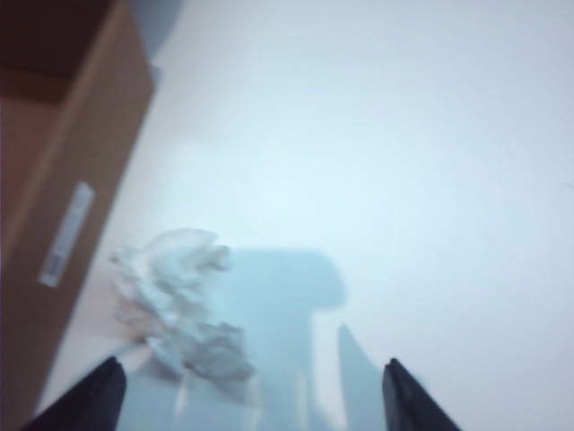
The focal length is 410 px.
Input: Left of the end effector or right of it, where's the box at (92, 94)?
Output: left
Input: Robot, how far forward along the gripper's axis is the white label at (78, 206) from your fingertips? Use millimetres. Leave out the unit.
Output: 82
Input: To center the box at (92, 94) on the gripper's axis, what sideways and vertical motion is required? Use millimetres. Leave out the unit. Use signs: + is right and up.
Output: -72, 37
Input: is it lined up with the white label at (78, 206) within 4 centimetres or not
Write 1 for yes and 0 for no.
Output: 0
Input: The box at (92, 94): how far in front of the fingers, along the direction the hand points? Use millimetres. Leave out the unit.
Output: 100
